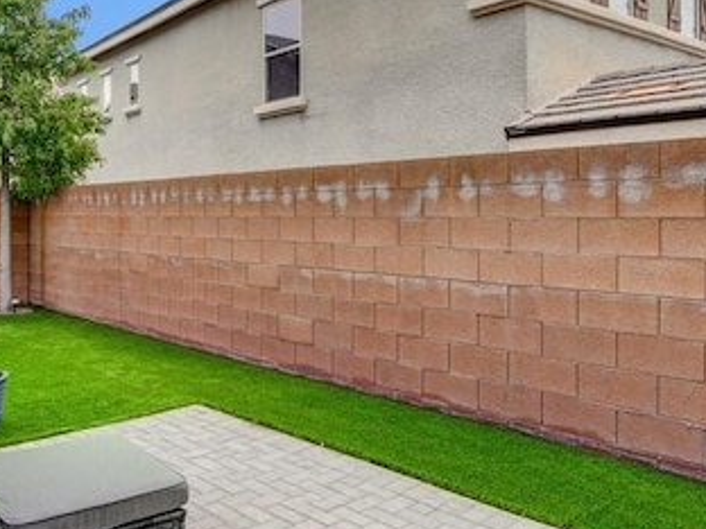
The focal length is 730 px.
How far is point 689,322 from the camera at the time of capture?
4.23 meters

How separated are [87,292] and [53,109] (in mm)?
2491

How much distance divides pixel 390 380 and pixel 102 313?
4539mm

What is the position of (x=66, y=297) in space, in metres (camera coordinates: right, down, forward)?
(-3.85, 0.45, 9.44)

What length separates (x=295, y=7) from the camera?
386 inches

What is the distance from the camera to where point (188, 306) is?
291 inches

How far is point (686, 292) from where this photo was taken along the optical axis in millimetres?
4233

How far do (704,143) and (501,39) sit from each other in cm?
379

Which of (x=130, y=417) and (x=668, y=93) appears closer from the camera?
(x=130, y=417)

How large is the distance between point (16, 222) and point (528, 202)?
8.01m

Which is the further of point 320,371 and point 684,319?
point 320,371

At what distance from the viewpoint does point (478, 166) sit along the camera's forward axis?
5.02 meters

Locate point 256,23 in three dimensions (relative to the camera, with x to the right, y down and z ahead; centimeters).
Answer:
(-142, -353, 1044)

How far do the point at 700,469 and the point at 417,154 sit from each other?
4.86 meters

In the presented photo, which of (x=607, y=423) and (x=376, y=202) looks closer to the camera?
(x=607, y=423)

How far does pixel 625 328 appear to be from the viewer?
445 centimetres

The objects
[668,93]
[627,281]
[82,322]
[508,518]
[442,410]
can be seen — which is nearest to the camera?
[508,518]

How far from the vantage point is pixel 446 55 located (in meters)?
8.02

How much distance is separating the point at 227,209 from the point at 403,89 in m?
2.81

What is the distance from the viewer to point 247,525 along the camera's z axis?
11.3ft

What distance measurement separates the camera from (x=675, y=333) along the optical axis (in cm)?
428

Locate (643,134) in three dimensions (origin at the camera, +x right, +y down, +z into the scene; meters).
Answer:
(2.28, -1.06, 6.27)

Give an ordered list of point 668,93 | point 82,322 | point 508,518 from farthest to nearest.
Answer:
point 82,322, point 668,93, point 508,518
